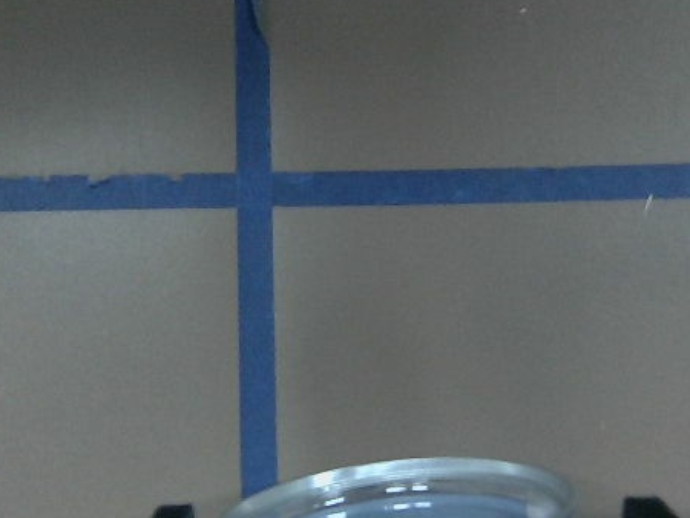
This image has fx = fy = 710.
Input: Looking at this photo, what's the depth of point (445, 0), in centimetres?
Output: 20.4
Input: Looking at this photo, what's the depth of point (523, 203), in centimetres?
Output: 19.9
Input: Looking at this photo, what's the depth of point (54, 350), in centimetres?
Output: 19.6
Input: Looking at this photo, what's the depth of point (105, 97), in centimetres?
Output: 20.2
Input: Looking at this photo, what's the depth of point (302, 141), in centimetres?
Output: 20.0
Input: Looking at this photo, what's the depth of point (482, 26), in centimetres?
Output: 20.3
